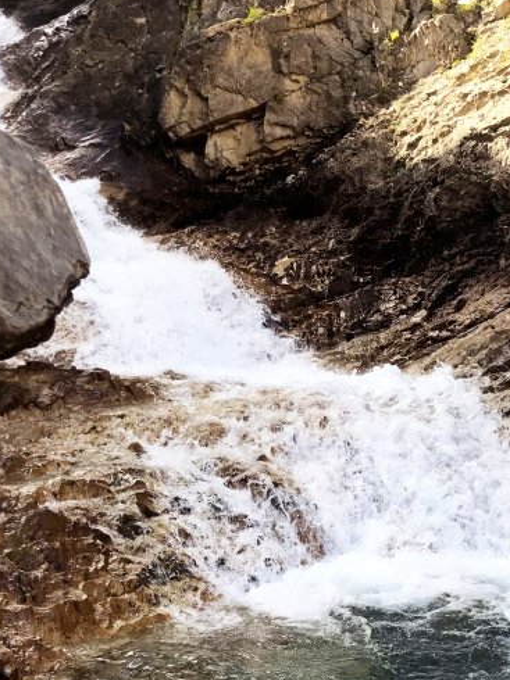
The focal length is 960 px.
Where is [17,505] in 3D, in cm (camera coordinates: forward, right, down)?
(907, -219, 151)

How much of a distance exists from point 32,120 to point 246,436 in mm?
14603

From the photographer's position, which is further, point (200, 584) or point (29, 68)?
point (29, 68)

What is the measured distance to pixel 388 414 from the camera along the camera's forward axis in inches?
466

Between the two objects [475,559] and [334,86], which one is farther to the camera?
[334,86]

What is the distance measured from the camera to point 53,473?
388 inches

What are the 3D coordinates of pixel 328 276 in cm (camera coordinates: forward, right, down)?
(1638, 127, -110)

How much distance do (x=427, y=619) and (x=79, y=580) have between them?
2936mm

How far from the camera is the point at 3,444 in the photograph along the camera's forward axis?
10.8 m

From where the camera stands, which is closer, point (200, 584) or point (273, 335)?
point (200, 584)

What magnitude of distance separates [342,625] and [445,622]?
2.81 ft

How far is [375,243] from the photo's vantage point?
52.9 ft

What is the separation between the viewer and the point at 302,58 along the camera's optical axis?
1907cm

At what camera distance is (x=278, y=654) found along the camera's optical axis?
7.47 m

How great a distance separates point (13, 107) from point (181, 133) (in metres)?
6.07

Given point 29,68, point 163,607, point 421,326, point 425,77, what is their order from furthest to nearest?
point 29,68 > point 425,77 > point 421,326 > point 163,607

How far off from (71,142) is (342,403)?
42.3ft

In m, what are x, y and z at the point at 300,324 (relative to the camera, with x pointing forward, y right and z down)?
(15.90, 0.76, -0.28)

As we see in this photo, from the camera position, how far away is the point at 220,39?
1974cm

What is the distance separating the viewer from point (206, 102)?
19751mm

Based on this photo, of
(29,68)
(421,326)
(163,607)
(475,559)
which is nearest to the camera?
(163,607)

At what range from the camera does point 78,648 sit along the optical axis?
762 centimetres

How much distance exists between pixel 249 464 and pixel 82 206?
10891 mm
